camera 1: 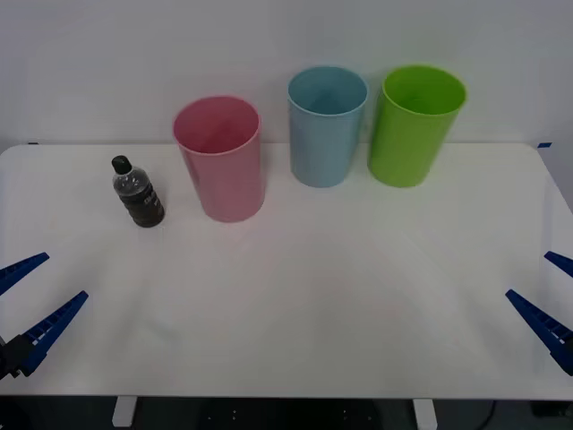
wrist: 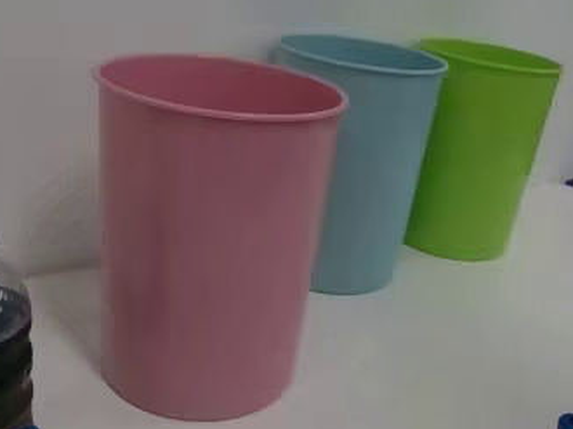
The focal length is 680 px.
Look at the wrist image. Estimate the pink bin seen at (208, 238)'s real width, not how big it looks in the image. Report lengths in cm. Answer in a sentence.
The estimated width of the pink bin seen at (208, 238) is 14.3 centimetres.
